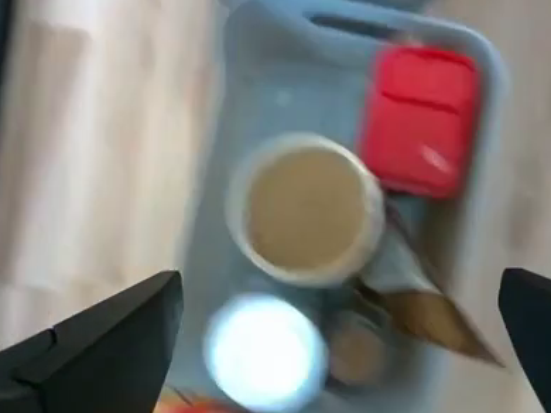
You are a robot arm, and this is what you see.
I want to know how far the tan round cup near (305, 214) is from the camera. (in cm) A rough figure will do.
18 centimetres
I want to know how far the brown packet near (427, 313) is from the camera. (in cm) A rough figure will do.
20 centimetres
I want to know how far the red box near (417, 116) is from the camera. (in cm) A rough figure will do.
21 centimetres
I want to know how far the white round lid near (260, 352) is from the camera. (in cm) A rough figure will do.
18 centimetres
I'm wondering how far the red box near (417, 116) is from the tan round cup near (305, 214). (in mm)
71 millimetres
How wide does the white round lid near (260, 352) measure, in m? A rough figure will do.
0.05 metres
